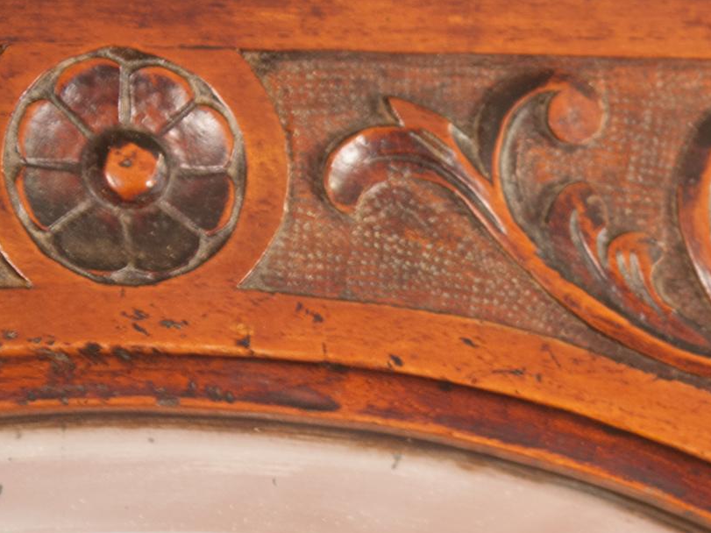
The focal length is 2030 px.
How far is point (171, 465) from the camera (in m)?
0.492
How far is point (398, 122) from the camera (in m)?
0.498
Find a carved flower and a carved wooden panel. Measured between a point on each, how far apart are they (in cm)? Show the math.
Carved flower: at (124, 166), depth ≈ 48.6 cm
Carved wooden panel: at (683, 230), depth ≈ 50.6 cm
Gap in the image plane ≈ 13.5 cm
Depth gap = 50.6 - 48.6 = 2.0 cm
Distance = √(gap in the image plane² + depth gap²) = √(13.5² + 2.0²) = 13.6 cm
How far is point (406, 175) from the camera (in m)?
0.499
